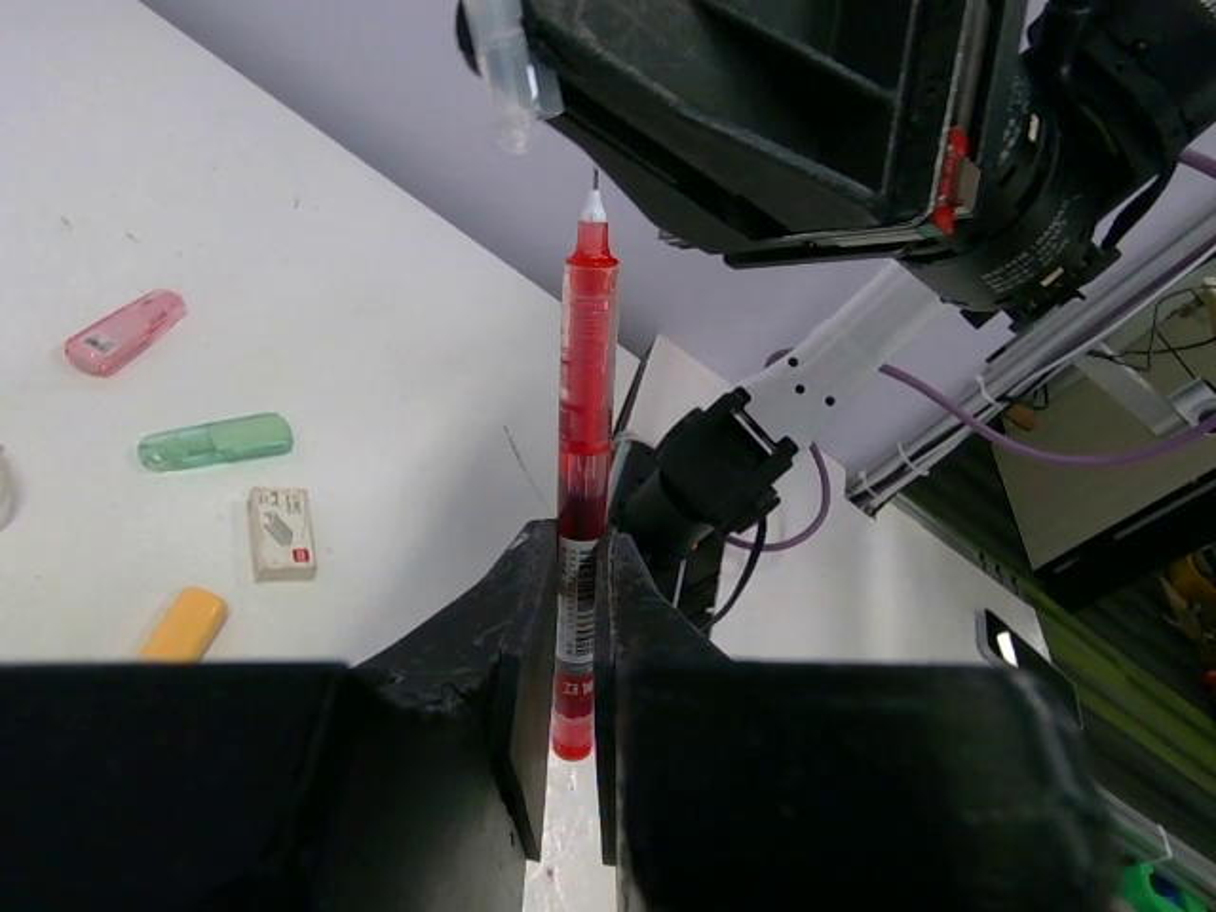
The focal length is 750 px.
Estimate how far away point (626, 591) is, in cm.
10.7
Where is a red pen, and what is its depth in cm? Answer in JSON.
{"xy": [589, 295], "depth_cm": 12.2}
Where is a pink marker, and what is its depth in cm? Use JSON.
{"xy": [111, 342], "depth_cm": 43.1}
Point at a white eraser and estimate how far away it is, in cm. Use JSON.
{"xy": [280, 523], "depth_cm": 42.0}
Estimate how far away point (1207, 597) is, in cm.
358.2
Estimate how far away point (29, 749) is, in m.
0.032
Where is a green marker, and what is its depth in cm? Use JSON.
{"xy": [255, 436], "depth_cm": 44.9}
